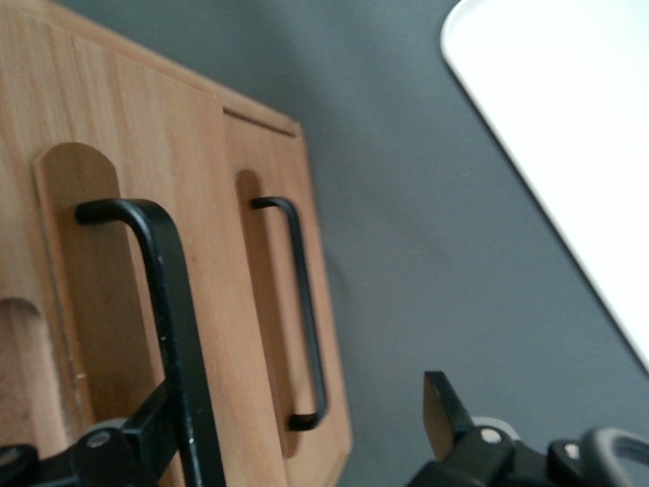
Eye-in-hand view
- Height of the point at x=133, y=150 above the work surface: 244 mm.
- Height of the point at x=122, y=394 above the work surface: 273 mm.
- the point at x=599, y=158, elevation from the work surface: 0 mm.
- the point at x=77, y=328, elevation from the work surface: 284 mm.
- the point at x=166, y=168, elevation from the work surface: 227 mm.
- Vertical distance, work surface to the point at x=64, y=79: 268 mm.
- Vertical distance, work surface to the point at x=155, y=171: 233 mm.
